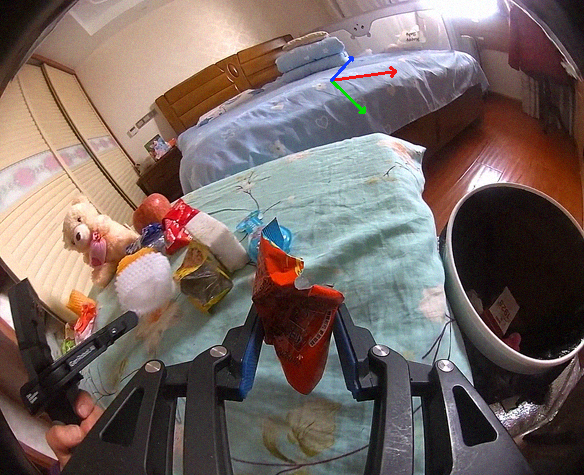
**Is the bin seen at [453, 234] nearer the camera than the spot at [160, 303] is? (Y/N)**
Y

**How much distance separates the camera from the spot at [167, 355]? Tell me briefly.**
18.8 centimetres or so.

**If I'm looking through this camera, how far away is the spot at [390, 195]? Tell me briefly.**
About 19.9 centimetres.

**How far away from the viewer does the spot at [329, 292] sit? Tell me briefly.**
10.1 centimetres, roughly.

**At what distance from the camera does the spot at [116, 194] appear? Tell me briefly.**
It's roughly 126.8 centimetres from the lens.

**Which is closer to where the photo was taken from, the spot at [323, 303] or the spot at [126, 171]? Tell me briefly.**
Looks like the spot at [323, 303].

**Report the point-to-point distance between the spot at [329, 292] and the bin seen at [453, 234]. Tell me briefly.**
The distance is about 14.5 centimetres.

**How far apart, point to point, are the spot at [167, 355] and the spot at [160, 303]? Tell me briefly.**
Looks like 6.0 centimetres.

